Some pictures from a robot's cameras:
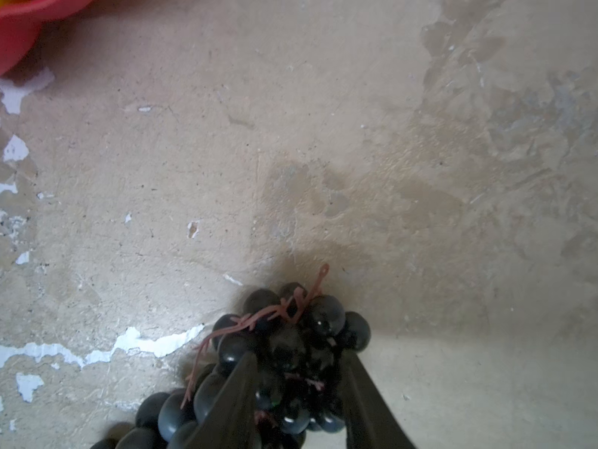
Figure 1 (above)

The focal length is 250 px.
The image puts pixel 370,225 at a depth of 5.8 inches.
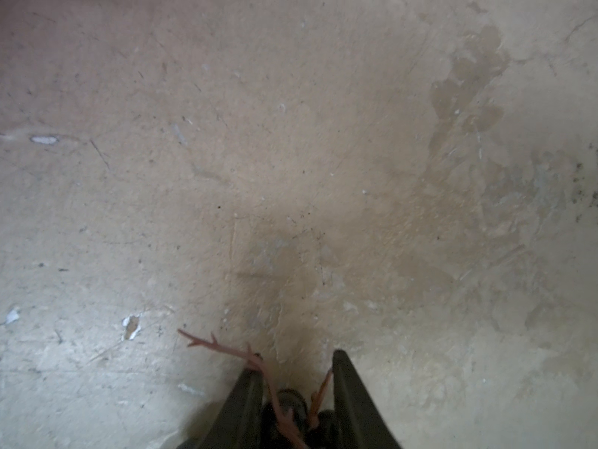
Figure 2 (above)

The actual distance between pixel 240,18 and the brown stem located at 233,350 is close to 5.1 inches.
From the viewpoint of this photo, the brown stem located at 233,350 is 4.4 inches away.
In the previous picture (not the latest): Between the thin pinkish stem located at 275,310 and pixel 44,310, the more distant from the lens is pixel 44,310.
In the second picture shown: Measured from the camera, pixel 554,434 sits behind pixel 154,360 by 2.8 inches.
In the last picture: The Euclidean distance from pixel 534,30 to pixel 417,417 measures 8.4 inches.
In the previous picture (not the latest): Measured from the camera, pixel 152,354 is 5.8 inches away.
